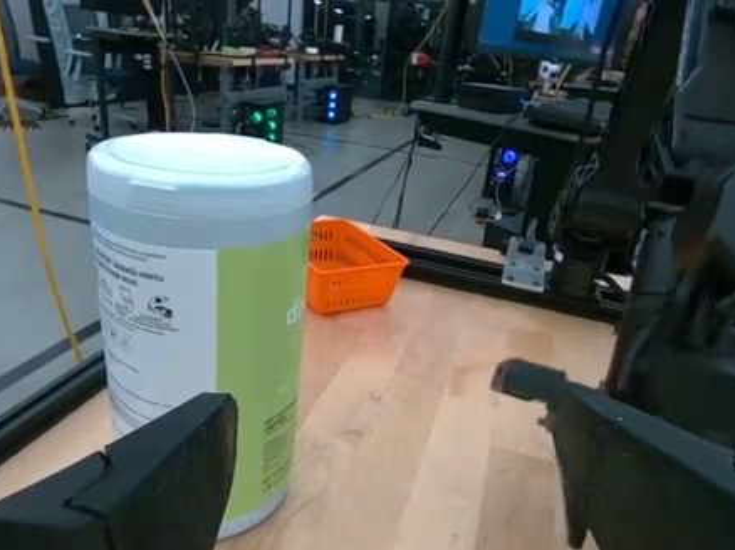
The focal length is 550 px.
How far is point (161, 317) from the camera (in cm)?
24.5
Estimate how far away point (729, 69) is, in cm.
33.0
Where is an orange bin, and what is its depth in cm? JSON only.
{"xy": [338, 252], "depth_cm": 70.4}
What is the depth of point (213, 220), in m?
0.228
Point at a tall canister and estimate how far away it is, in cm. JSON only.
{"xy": [200, 195], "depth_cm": 22.4}
